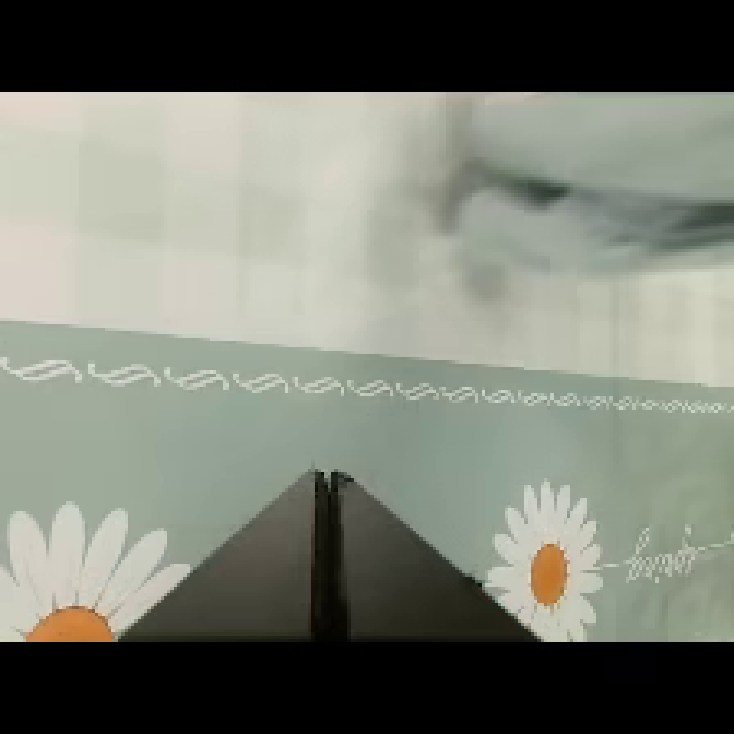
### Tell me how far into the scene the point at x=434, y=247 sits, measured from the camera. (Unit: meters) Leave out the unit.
0.455

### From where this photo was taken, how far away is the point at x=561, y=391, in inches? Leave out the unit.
20.7

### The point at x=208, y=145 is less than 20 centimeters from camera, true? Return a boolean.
false

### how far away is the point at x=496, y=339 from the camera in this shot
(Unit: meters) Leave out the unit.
0.485

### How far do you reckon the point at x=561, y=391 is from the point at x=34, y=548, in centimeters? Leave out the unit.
35.0

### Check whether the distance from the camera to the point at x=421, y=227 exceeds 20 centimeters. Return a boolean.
true

